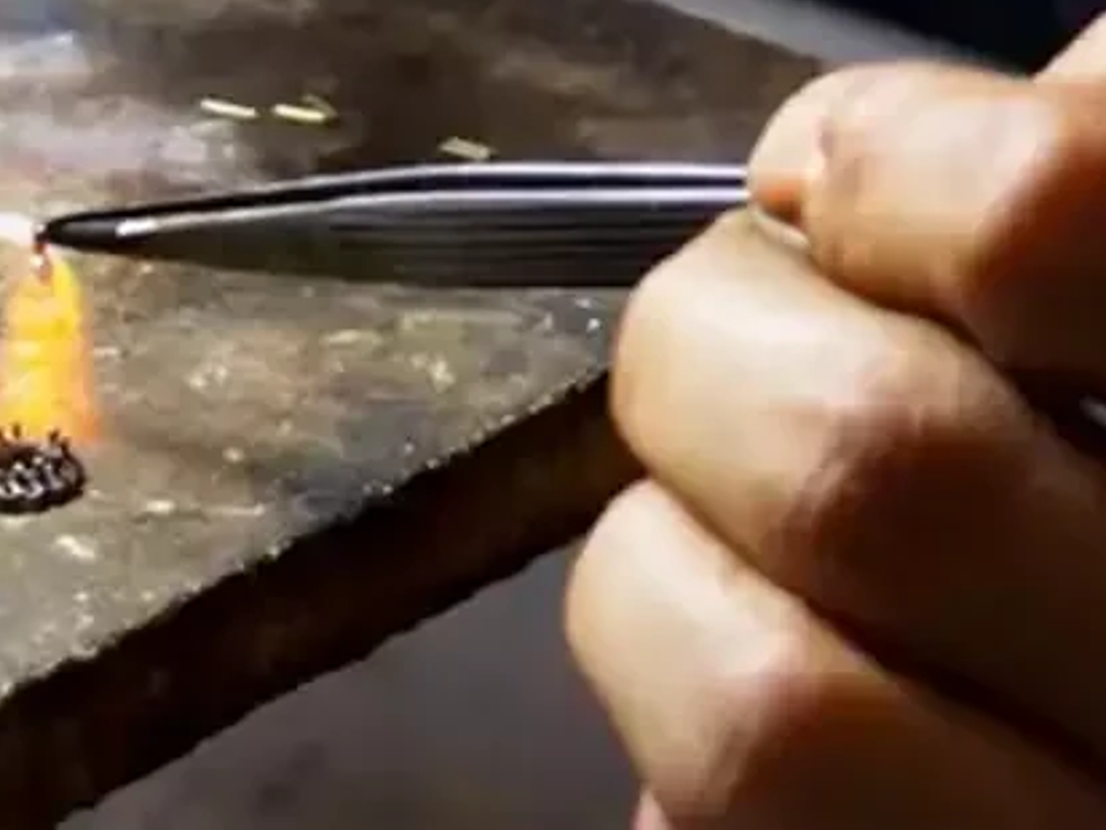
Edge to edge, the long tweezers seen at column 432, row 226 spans 1.1 centimetres.
